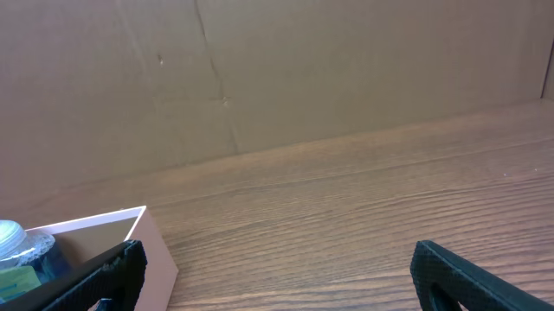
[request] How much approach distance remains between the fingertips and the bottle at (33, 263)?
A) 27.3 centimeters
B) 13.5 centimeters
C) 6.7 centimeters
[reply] B)
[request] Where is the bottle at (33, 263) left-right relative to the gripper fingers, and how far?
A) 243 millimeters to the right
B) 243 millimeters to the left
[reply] B)
